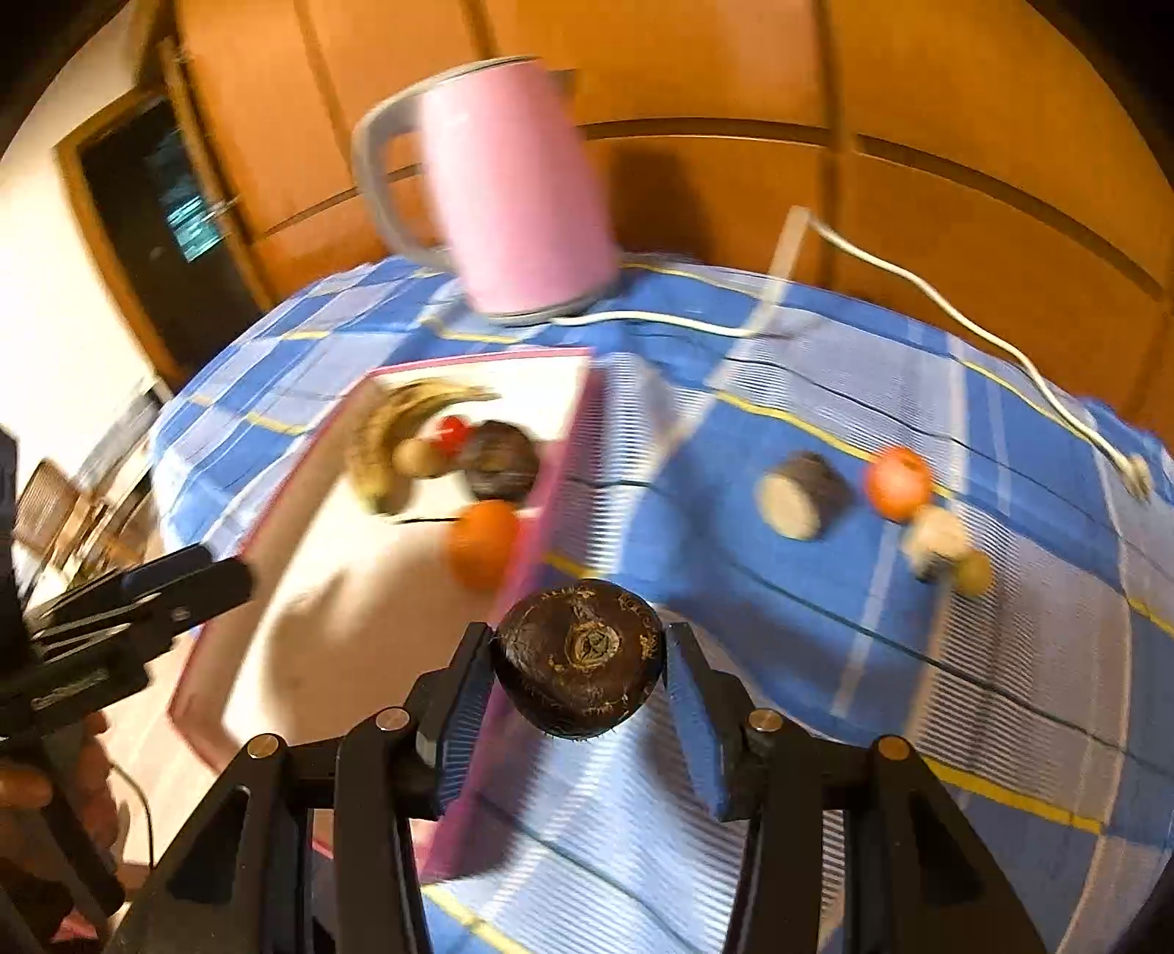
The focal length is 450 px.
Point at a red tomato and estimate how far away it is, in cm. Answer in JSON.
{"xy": [454, 428], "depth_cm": 25.7}
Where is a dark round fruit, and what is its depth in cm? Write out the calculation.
Position in the image: (577, 654)
Endpoints: (511, 699), (652, 610)
Size in the image = √((652 - 511)² + (699 - 610)²) = 167 px
True size ≈ 4.2 cm
Distance = focal length · true size / size in the image = 450 · 4.2 / 167 = 11.3 cm
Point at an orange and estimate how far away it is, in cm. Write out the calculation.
Position in the image: (483, 534)
Endpoints: (467, 587), (493, 499)
Size in the image = √((493 - 467)² + (587 - 499)²) = 92 px
True size ≈ 3.9 cm
Distance = focal length · true size / size in the image = 450 · 3.9 / 92 = 19.1 cm
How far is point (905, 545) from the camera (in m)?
0.182
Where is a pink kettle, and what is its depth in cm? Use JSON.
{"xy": [519, 210], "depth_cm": 28.6}
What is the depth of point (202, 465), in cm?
36.5
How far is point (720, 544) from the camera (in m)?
0.202
